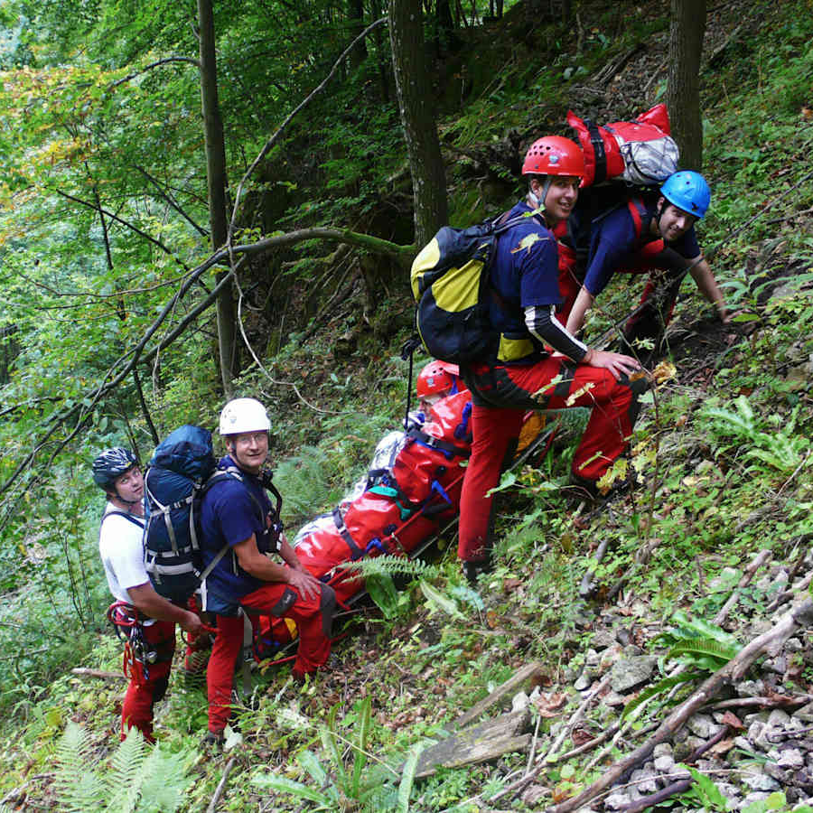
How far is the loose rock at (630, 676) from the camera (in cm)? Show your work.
Edge pixels: (609, 684), (657, 658)
True size ≈ 21.7 cm
Size in pixels = √((657 − 609)² + (684 − 658)²) = 55 px
Focal length ≈ 740 px
Distance from the camera = focal length × true size ÷ size in pixels = 740 × 21.7 ÷ 55 = 292.0 cm
